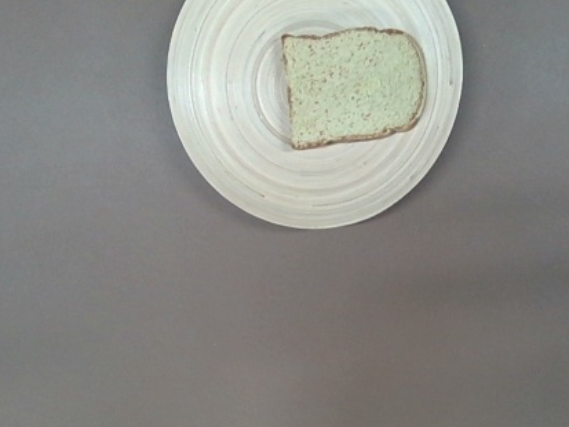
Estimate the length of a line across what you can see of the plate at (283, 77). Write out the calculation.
Real size ≈ 30.0 cm
Edges: (167, 77), (462, 77)
Size in the image = 462 - 167 = 295 px
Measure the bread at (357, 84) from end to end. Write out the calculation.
Real size ≈ 13.9 cm
Edges: (289, 92), (424, 78)
Size in the image = √((424 - 289)² + (92 - 78)²) = 136 px
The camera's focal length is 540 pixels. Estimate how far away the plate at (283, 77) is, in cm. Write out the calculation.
Depth = focal length · real size / size in the image = 540 · 30.0 / 295 = 54.9 cm
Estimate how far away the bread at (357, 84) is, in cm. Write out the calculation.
Depth = focal length · real size / size in the image = 540 · 13.9 / 136 = 55.2 cm
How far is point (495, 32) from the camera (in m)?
0.567
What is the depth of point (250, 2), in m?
0.547
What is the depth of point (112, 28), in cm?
57.8
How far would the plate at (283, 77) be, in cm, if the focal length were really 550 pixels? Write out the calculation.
Depth = focal length · real size / size in the image = 550 · 30.0 / 295 = 55.9 cm
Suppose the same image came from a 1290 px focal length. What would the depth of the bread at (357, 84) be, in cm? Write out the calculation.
Depth = focal length · real size / size in the image = 1290 · 13.9 / 136 = 131.8 cm
